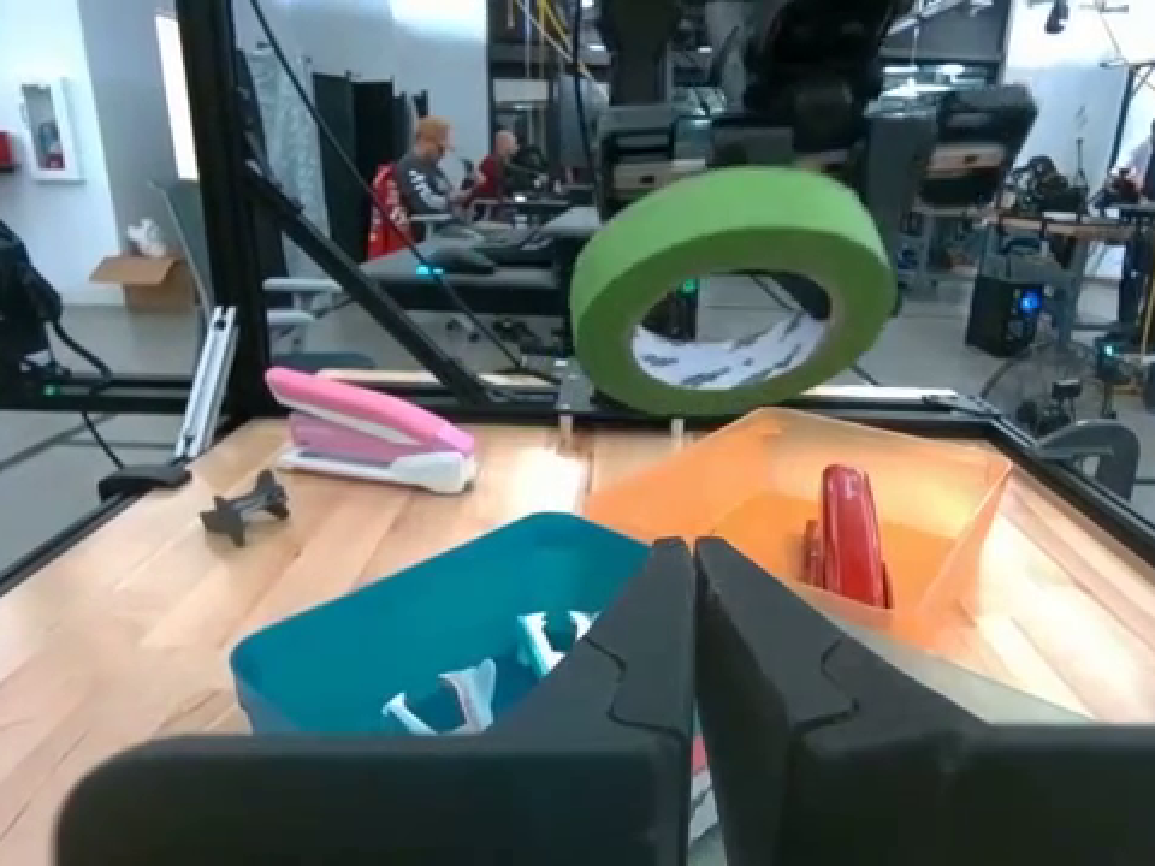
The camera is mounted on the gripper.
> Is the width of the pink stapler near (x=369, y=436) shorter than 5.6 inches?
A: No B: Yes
B
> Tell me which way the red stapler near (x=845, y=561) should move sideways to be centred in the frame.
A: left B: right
A
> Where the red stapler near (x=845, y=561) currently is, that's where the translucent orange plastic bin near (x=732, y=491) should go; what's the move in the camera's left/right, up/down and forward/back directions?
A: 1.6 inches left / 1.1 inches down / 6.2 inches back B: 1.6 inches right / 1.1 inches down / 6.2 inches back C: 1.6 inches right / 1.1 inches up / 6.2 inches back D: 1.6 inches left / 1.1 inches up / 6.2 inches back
B
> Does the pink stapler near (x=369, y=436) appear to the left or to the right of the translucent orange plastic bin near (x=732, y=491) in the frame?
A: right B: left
B
